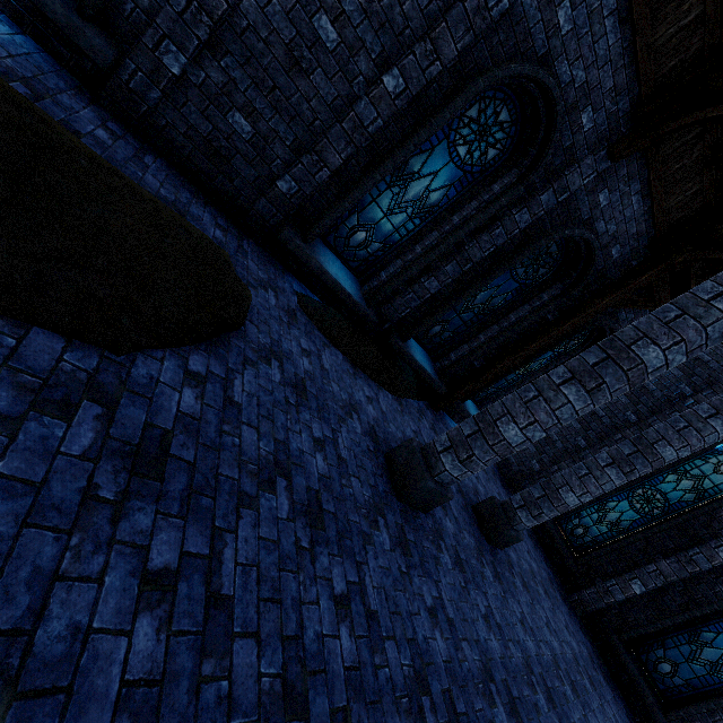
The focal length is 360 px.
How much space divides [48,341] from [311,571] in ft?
7.63

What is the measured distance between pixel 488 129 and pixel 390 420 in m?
4.98

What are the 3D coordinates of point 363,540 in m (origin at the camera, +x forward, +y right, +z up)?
(3.51, 0.02, -1.74)

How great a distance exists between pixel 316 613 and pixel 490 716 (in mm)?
2522

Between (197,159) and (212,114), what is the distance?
1.99 feet

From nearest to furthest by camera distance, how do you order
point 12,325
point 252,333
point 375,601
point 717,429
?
point 12,325
point 375,601
point 252,333
point 717,429

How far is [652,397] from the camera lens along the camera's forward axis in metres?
10.4

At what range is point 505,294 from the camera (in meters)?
8.20

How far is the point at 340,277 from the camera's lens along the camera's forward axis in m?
6.39

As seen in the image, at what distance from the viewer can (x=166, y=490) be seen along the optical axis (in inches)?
85.7

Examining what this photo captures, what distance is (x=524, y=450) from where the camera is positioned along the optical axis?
1176 cm

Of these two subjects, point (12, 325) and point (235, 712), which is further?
point (12, 325)

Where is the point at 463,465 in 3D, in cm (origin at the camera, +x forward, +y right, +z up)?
(448, 127, -130)

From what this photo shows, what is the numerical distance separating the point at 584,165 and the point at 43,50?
7.49 metres

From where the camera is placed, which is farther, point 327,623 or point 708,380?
point 708,380

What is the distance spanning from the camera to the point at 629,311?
8.87 m

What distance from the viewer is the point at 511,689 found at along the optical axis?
13.7ft

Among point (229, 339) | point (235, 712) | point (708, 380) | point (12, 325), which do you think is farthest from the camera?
point (708, 380)

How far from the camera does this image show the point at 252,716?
185 centimetres

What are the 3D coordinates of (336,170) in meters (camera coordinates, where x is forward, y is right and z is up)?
(5.36, -0.38, 2.84)

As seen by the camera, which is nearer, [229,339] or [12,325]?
[12,325]

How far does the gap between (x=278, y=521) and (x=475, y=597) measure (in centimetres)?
355

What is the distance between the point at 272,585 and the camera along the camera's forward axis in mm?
2395
